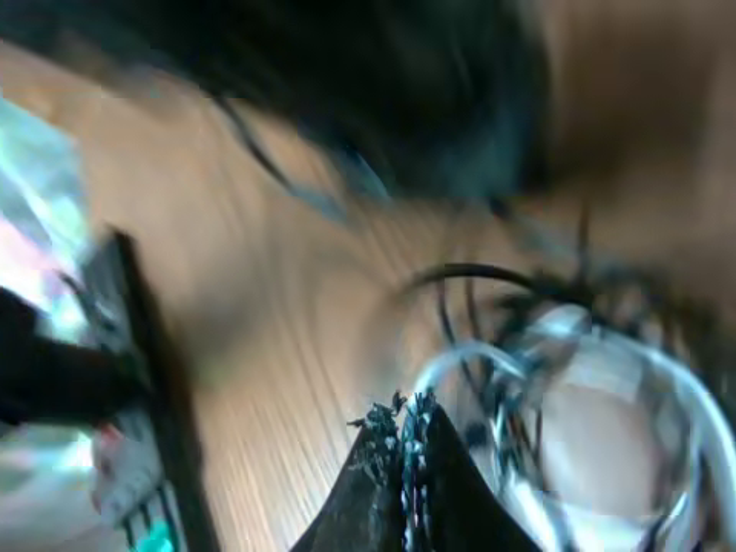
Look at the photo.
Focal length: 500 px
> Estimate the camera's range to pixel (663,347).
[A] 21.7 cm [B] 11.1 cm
[A] 21.7 cm
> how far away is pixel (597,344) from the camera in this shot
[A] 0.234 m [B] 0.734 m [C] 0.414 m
[A] 0.234 m
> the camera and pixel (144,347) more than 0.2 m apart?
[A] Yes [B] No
[A] Yes
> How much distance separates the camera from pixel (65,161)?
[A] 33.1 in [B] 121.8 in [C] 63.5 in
[A] 33.1 in
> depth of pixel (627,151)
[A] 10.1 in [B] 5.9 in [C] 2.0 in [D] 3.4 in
[A] 10.1 in
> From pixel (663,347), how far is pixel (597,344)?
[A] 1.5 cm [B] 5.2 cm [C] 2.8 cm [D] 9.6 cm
[C] 2.8 cm
